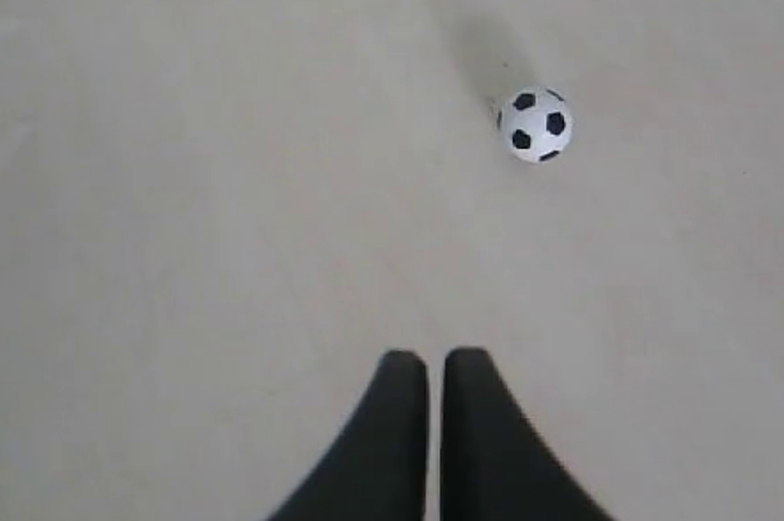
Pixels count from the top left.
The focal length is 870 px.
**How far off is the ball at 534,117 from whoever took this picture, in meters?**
About 0.397 m from the camera.

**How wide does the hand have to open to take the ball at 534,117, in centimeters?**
3.3 cm, roughly.

